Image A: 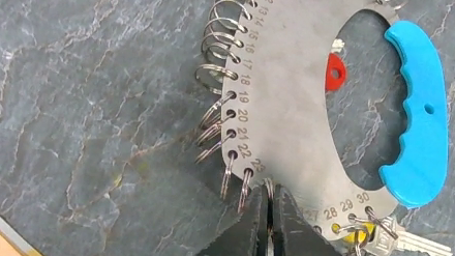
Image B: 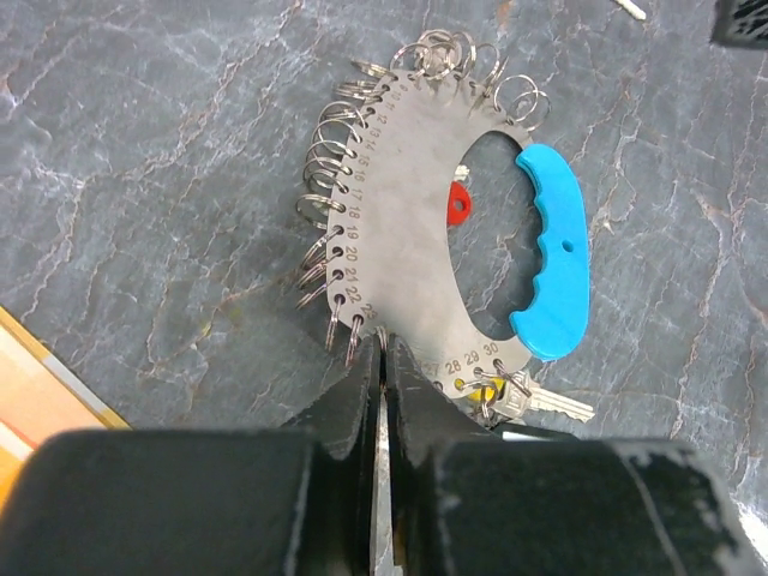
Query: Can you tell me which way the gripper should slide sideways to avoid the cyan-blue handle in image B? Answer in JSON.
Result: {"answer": "left"}
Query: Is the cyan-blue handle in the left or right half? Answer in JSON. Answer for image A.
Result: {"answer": "right"}
